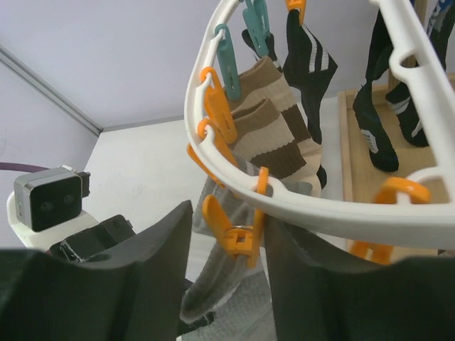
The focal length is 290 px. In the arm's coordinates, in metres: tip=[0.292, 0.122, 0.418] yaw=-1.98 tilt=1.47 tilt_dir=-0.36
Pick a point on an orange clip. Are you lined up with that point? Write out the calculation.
Orange clip: pixel (238, 231)
Where the gripper would land if lowered vertically: (328, 310)
Offset right in the picture ≈ 0.003 m
Offset up in the picture ≈ -0.013 m, ignoring height (the point only appears above the landing spot because of the viewpoint)
Picture right, in the arm's axes = (cos(yaw), sin(yaw)) = (cos(-1.98), sin(-1.98)) = (-0.398, -0.917)
Picture up, in the arm's axes = (-sin(yaw), cos(yaw)) = (0.917, -0.398)
Move = offset right × picture right + offset up × picture up = 0.003 × (-0.398, -0.917) + (-0.013) × (0.917, -0.398) = (-0.013, 0.002) m
Goal = tip + move = (0.292, 0.122) + (-0.013, 0.002) = (0.279, 0.124) m
Length of the move = √((-0.013)² + 0.002²) = 0.013 m
Lined up (within 0.02 m)? 0.013 < 0.02, so yes
